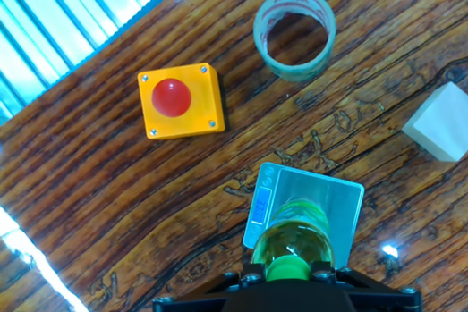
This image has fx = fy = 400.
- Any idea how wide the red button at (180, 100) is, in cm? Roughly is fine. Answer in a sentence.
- A grasp on the red button at (180, 100) requires a jaw opening of about 4 cm.
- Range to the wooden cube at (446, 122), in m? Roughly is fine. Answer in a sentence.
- Looking through the camera, the wooden cube at (446, 122) is about 0.41 m away.
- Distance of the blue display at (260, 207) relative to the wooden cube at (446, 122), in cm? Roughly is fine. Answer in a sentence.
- The straight-line distance between the wooden cube at (446, 122) and the blue display at (260, 207) is 23 cm.
